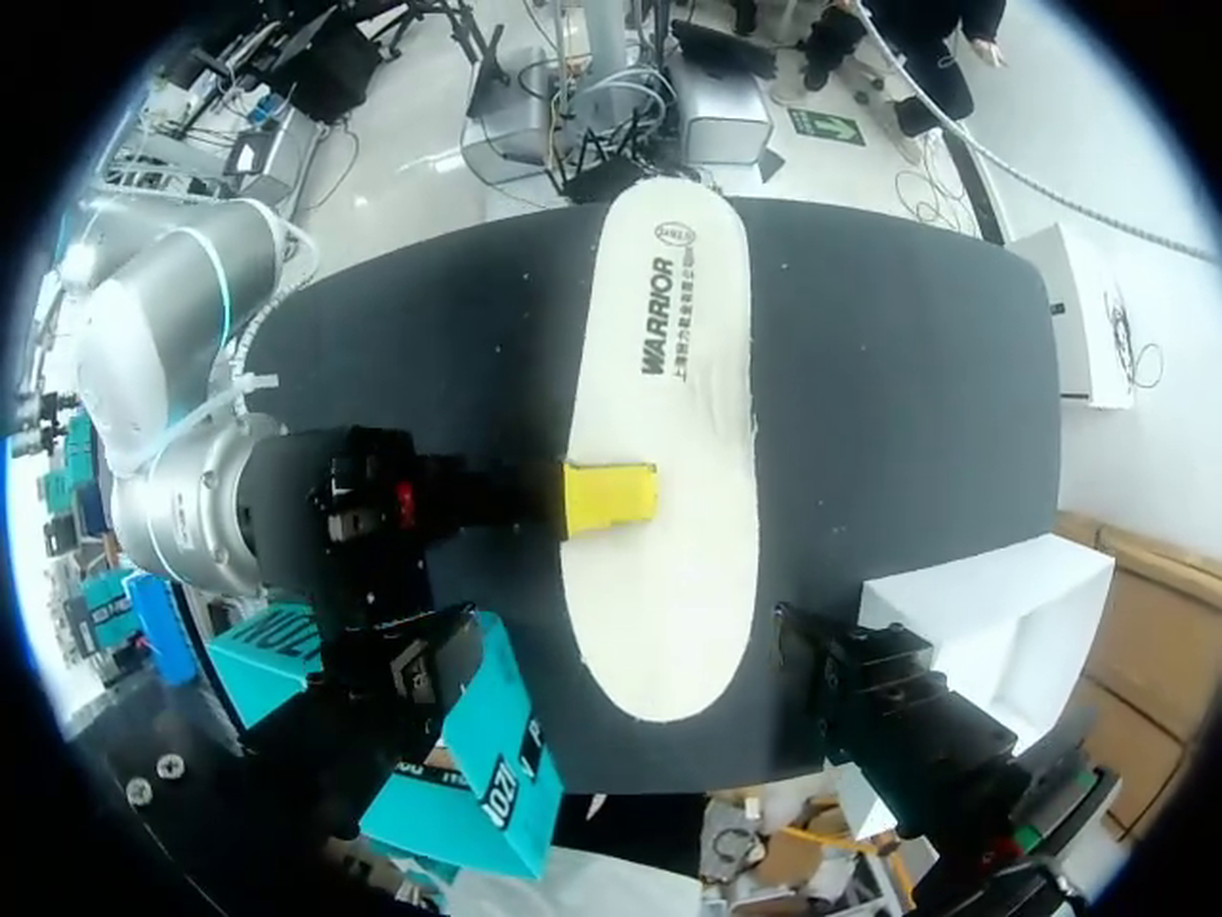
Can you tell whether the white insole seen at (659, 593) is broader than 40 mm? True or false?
True

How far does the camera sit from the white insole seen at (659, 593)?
0.161 m

